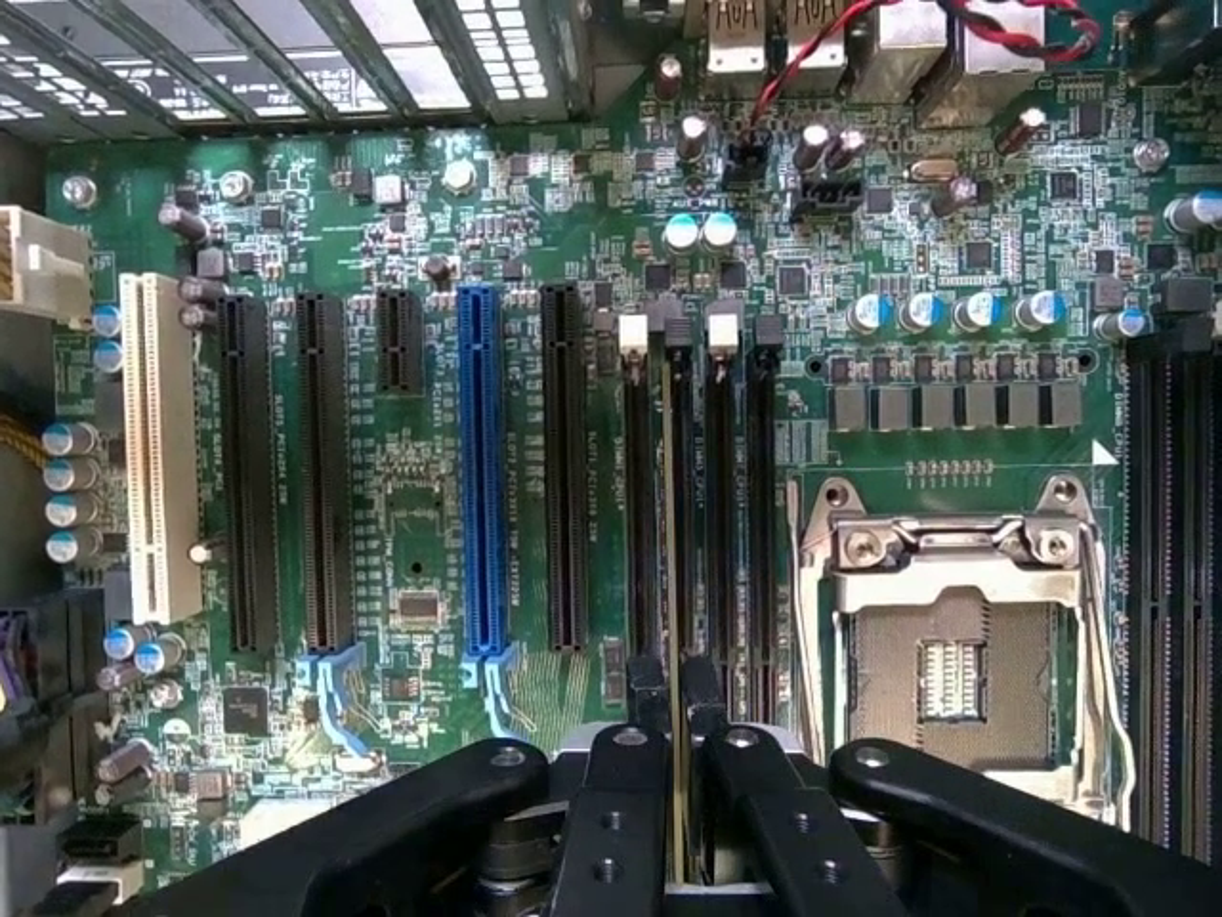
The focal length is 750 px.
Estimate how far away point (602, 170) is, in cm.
18.9
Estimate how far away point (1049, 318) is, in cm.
17.7
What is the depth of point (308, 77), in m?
0.168
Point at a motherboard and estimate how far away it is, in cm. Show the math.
Position in the image: (447, 425)
Edges: (48, 466), (1162, 432)
Apparent span = √((1162 − 48)² + (466 − 432)²) = 1115 px
True span ≈ 27.7 cm
Depth = focal length × true span ÷ apparent span = 750 × 27.7 ÷ 1115 = 18.6 cm
